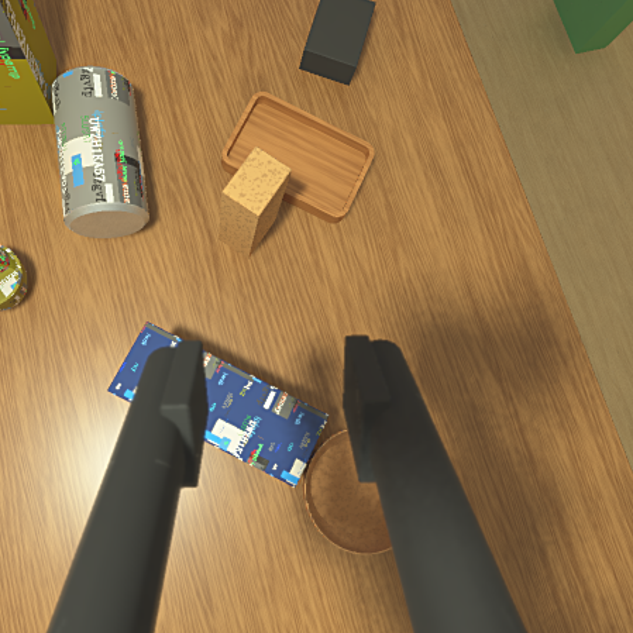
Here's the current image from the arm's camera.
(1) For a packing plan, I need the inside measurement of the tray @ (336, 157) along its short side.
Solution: 7 centimeters
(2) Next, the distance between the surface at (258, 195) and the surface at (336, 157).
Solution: 15 centimeters
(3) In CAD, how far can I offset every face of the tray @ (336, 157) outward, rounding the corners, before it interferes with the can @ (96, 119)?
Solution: 7 centimeters
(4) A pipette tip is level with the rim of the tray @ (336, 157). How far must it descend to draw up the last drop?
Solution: 1 centimeter
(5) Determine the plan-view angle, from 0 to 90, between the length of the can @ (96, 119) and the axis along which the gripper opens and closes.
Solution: 83 degrees
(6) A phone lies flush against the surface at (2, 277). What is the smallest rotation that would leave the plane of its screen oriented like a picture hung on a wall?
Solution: 90 degrees
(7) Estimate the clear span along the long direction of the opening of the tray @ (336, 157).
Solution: 11 centimeters
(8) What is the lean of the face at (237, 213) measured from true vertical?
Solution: 0 degrees
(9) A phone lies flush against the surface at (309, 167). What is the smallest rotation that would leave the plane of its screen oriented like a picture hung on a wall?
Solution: 90 degrees
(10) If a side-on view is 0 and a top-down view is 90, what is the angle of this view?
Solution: 73 degrees
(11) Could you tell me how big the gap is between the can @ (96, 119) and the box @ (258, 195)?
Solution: 6 centimeters
